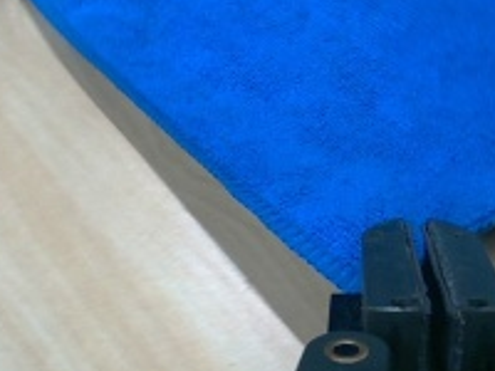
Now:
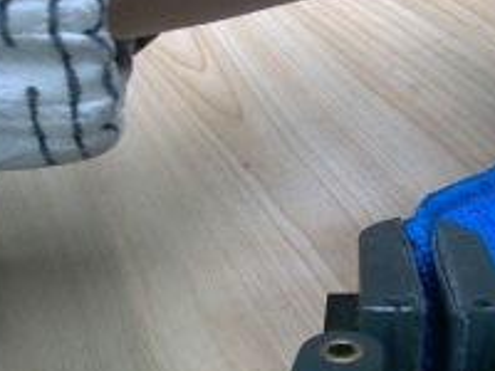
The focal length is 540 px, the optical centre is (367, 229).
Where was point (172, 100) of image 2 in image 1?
out of view
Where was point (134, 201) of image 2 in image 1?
out of view
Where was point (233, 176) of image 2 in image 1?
out of view
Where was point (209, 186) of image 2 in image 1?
out of view
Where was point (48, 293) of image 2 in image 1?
out of view
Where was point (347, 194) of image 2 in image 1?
out of view
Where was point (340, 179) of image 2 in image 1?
out of view
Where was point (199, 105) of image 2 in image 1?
out of view
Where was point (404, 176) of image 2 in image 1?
out of view
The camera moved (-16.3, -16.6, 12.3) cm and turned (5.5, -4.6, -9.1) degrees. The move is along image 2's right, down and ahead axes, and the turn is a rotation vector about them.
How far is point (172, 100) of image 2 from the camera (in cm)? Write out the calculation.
In image 1: out of view, so can't triangulate
Depth: about 23.4 cm
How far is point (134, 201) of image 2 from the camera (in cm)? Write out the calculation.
In image 1: out of view, so can't triangulate
Depth: about 20.0 cm
